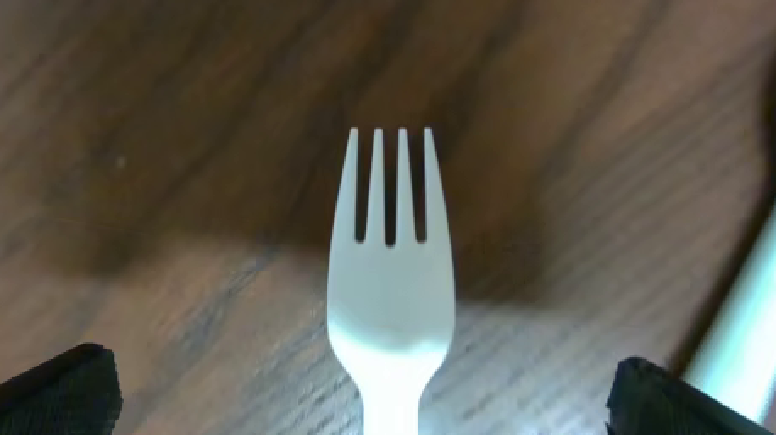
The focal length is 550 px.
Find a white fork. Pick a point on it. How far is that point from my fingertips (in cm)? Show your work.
Where the fingertips would meet: pixel (358, 395), depth ≈ 9.5 cm
White fork: pixel (388, 281), depth ≈ 10.9 cm
Forward = object depth - fingertip depth = 10.9 - 9.5 = 1.4 cm
Right of the fingertips ≈ 0.6 cm
Down from the fingertips ≈ -1.7 cm
Straight-line distance = √(forward² + right² + down²) = √(1.4² + 0.6² + (-1.7)²) = 2.3 cm
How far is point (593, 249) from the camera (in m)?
0.117
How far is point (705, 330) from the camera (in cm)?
11.8
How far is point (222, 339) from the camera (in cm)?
12.5
